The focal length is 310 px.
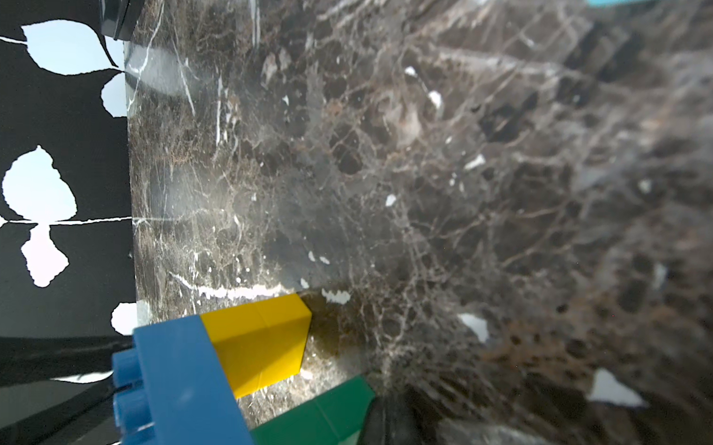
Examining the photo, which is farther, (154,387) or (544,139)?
(154,387)

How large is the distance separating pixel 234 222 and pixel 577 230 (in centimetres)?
18.1

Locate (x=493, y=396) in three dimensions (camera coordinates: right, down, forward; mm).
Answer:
(33, 39, 72)

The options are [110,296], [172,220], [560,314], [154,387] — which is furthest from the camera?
[110,296]

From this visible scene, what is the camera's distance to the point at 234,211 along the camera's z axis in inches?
7.74

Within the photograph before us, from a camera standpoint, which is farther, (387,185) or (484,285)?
(387,185)

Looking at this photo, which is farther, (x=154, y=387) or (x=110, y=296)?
(x=110, y=296)

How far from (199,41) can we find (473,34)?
0.722 ft

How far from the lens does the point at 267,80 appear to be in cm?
15.4

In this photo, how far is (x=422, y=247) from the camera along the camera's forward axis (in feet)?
0.286

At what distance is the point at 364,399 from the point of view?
10.1 centimetres

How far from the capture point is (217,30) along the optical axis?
201mm

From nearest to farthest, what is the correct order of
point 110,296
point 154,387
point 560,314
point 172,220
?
point 560,314
point 154,387
point 172,220
point 110,296

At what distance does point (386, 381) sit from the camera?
10.1 cm

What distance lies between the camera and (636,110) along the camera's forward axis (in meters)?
0.050

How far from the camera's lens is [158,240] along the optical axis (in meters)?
0.386

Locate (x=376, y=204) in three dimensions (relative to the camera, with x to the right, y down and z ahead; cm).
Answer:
(0.7, -0.5, 10.1)

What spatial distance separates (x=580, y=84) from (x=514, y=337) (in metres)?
0.050

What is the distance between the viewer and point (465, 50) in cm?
7.4

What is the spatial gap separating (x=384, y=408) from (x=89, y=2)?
718 millimetres

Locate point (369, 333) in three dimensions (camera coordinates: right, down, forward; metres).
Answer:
(0.005, 0.035, 0.107)

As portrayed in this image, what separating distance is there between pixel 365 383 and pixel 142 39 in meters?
0.453
